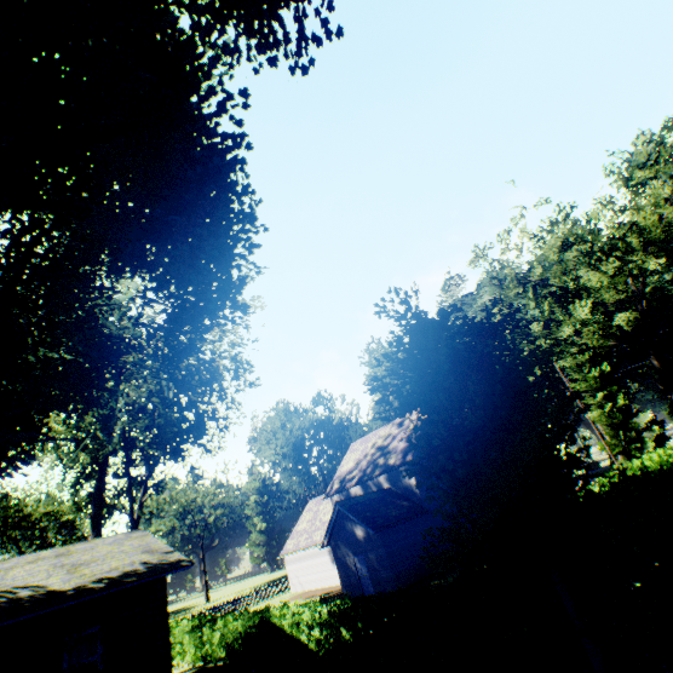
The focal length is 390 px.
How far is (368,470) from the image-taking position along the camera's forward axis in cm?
3332

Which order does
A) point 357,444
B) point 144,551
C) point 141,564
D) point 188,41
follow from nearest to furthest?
point 188,41, point 141,564, point 144,551, point 357,444

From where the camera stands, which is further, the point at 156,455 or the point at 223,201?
the point at 156,455

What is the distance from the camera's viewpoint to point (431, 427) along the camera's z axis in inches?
335

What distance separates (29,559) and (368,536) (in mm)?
18003

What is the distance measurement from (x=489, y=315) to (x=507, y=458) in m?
3.47

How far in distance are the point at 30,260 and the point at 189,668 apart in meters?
21.9

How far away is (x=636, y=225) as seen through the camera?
81.3 feet

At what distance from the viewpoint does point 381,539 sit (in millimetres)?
24770

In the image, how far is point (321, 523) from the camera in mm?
39271

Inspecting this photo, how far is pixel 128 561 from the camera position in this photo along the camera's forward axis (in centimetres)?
1443

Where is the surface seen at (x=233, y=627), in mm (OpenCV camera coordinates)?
(-5069, 14190, 19237)

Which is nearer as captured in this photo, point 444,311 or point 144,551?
point 444,311

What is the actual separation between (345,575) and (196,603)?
5676cm

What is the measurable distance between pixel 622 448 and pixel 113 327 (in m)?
56.9

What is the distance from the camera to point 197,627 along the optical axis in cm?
2212

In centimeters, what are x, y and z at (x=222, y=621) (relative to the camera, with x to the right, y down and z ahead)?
(-595, 1477, 2041)

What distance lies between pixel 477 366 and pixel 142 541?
16.0 meters

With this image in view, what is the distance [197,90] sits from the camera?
12.1 metres

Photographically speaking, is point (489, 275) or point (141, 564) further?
point (489, 275)

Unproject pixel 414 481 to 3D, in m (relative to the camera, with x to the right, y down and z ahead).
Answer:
(5.72, 10.62, 29.14)

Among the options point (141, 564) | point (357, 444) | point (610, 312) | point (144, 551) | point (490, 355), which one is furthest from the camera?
point (610, 312)

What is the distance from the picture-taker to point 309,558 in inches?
1486
